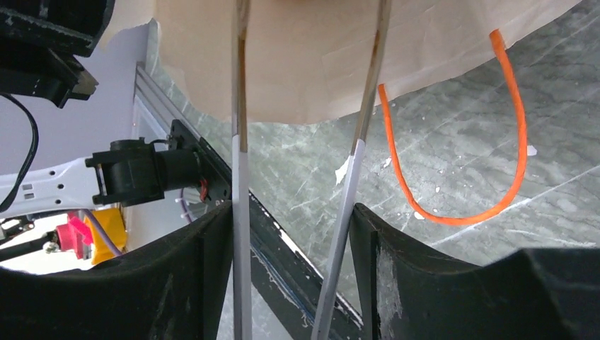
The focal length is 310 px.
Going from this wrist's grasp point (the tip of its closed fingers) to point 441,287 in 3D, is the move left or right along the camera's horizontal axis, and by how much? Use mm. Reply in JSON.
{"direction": "right", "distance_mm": 28}

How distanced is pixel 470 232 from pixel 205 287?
20.8 cm

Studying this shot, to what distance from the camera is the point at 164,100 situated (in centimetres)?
57.2

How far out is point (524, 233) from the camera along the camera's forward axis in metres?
0.21

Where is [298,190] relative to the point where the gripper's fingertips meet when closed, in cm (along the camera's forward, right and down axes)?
(21.0, -0.3, 0.7)

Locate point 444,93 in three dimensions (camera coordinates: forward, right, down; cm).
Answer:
(23.3, 10.6, -5.7)

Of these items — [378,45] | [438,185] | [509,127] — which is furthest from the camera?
[438,185]

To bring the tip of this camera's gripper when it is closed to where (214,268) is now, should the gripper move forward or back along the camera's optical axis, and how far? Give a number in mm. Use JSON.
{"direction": "back", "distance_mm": 37}

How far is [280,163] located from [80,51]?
0.844 feet

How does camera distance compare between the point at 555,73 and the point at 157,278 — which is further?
the point at 555,73

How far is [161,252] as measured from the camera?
0.273 feet

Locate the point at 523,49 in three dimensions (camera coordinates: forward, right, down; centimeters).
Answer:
(19.5, 14.0, -7.6)

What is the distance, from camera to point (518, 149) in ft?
0.67

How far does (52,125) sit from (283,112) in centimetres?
62.5

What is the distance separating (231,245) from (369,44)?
14.2 centimetres

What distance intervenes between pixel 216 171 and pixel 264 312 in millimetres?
215

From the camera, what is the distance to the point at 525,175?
0.20 m

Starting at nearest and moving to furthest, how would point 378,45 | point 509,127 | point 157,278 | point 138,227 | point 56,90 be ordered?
1. point 157,278
2. point 56,90
3. point 378,45
4. point 509,127
5. point 138,227

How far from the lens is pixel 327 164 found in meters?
0.32

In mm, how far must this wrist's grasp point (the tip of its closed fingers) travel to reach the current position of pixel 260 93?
90

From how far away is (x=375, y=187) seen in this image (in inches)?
11.28

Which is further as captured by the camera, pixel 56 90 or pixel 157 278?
pixel 56 90

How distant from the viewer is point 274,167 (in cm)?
38.3

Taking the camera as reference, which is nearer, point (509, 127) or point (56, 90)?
point (56, 90)

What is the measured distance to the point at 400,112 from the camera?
26.0 centimetres

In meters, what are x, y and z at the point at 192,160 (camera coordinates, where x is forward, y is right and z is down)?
(0.473, -0.175, -0.013)

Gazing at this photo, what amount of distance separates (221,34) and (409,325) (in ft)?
0.59
